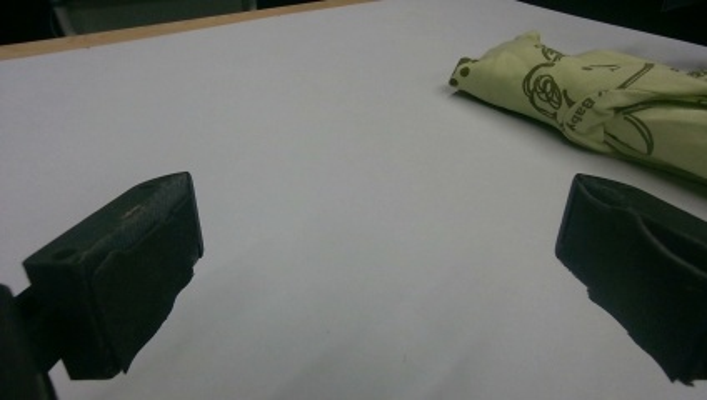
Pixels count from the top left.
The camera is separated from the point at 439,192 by 197 mm.
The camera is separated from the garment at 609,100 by 216 mm.
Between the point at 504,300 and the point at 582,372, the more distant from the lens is the point at 504,300.
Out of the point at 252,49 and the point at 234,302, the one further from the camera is the point at 252,49.
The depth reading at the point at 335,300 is 143 mm.
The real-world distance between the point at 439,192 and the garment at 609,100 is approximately 123 mm.
